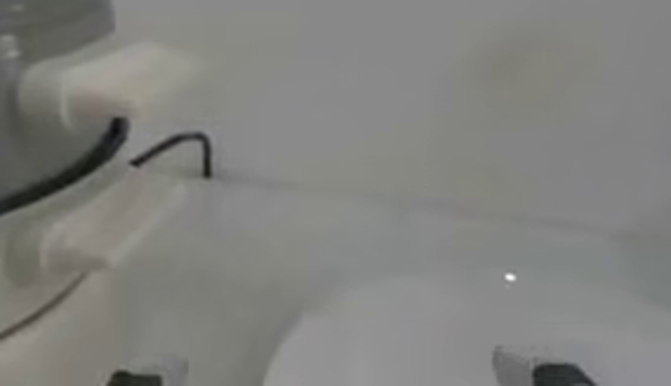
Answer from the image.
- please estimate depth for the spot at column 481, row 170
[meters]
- Depth: 0.683 meters.
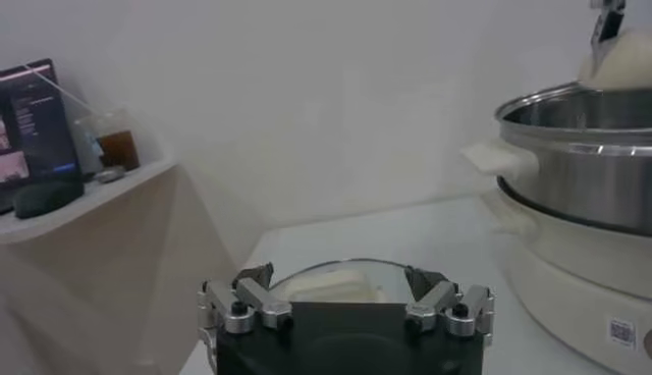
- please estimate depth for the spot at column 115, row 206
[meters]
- Depth: 0.807 meters.
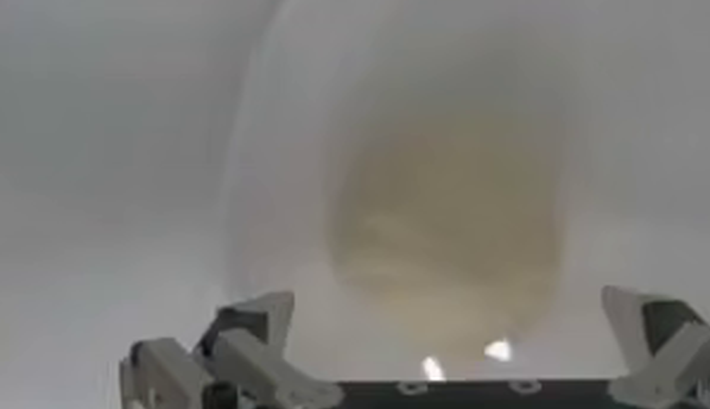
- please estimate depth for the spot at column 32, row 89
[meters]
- Depth: 0.276 meters.
